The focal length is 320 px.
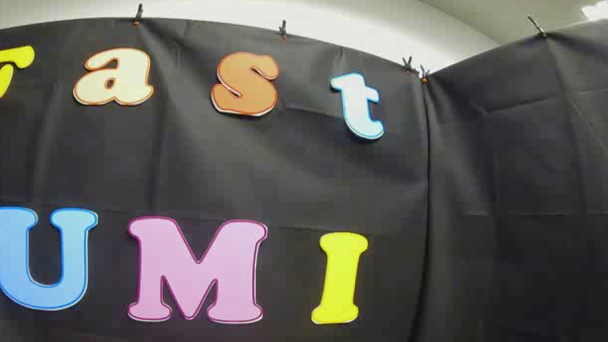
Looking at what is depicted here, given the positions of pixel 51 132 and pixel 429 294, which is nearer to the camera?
pixel 51 132

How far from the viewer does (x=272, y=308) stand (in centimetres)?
76.9

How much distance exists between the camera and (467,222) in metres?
0.98

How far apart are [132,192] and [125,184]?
0.03 meters

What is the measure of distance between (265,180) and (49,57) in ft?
2.72

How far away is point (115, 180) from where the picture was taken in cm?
71.9

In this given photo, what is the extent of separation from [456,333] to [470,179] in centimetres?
58.1

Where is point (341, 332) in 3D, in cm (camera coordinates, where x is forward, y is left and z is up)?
(82.3, -13.1, -52.0)

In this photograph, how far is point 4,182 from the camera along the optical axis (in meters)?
0.59

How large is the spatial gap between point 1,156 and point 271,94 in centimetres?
82.4

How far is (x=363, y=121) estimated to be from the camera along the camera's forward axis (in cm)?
106.9

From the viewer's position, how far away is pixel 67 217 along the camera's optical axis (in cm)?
63.9

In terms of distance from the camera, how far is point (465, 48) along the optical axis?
4.940ft

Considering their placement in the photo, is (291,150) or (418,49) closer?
(291,150)

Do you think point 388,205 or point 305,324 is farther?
point 388,205

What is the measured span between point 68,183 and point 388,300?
39.53 inches

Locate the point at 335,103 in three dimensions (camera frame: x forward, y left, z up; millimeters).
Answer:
(1051, -111, 258)

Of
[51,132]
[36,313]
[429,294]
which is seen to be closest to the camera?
[36,313]

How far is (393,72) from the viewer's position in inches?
48.51

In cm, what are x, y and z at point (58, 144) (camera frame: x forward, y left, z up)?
(68.4, 63.5, 11.5)

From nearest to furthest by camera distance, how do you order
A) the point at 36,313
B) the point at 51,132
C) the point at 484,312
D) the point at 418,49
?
the point at 36,313
the point at 51,132
the point at 484,312
the point at 418,49

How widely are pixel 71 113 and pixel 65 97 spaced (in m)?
0.07

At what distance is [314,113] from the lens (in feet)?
3.29
